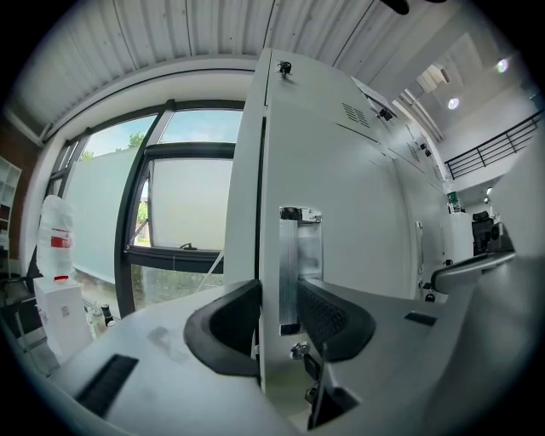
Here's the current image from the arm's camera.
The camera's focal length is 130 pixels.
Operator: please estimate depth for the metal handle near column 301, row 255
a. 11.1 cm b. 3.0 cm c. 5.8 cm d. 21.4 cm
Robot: a
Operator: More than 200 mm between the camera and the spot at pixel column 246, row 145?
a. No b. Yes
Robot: a
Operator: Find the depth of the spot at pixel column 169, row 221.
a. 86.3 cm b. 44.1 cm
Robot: a
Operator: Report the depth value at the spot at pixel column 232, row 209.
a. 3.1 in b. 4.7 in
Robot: b
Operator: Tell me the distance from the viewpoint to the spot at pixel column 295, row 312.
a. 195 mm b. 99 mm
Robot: b
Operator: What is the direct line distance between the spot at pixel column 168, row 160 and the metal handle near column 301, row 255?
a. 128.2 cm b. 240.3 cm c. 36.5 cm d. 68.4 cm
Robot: a
